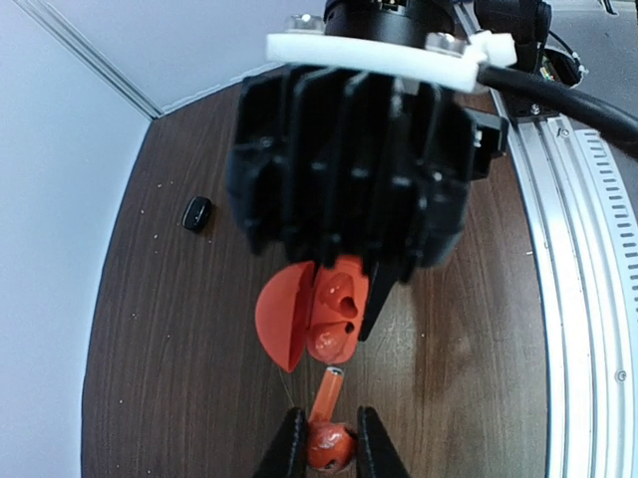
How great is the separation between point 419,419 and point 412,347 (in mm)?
71

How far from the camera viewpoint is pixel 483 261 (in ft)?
1.02

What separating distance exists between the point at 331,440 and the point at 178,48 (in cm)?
75.6

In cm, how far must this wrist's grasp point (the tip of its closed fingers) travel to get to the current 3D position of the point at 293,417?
1.6

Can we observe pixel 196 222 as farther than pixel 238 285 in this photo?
Yes

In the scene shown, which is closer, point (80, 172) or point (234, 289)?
point (234, 289)

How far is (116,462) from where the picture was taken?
0.39 metres

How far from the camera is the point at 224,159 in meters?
0.52

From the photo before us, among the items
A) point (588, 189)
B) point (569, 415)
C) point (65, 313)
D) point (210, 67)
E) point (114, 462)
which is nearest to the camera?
point (569, 415)

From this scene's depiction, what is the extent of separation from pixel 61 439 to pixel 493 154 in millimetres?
738

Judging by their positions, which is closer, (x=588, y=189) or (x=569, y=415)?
(x=569, y=415)

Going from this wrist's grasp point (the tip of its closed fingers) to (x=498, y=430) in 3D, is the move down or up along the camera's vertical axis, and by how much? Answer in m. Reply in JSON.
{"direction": "down", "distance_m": 0.111}

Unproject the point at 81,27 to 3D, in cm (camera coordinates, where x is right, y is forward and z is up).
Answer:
(-53.1, 47.7, 47.9)

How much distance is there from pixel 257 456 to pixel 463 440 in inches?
8.63

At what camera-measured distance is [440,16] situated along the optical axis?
11.0 cm

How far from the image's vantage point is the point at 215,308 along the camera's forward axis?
41.4 cm

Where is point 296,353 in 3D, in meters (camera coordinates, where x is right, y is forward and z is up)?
(-0.012, 0.128, -0.041)

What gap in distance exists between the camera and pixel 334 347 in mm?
128

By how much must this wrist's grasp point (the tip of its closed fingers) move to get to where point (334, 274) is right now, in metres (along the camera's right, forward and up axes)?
(0.001, 0.032, 0.044)

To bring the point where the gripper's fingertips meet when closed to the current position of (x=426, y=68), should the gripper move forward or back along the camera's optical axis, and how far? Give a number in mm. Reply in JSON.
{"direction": "back", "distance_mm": 48}

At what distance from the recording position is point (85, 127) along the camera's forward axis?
1.822ft

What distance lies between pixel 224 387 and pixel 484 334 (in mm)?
297

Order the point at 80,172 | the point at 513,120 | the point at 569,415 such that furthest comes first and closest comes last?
the point at 80,172, the point at 513,120, the point at 569,415

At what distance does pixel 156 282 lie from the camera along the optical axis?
0.48m

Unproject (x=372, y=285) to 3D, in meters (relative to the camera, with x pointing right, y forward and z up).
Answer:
(0.017, 0.129, -0.014)

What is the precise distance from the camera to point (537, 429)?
0.23m

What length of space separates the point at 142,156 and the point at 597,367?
0.84 metres
